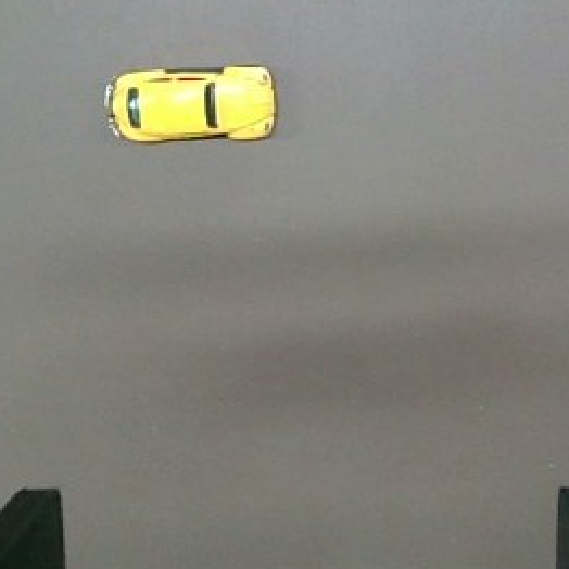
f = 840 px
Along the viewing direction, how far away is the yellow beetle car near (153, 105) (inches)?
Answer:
21.1 in
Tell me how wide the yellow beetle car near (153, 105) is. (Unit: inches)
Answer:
1.7 in
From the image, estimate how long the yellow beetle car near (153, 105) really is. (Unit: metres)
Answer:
0.111 m
